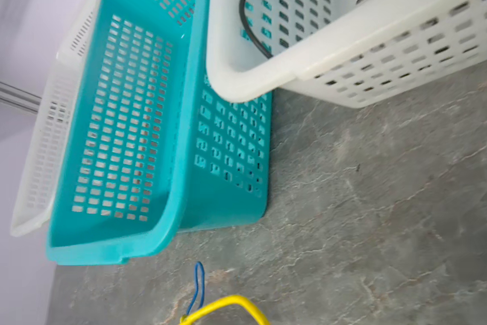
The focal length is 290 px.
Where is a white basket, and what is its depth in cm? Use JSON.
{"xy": [49, 139], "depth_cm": 53.0}
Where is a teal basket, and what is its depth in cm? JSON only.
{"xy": [149, 101], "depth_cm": 39.5}
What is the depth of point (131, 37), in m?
0.392
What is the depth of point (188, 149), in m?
0.154
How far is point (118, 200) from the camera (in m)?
0.347
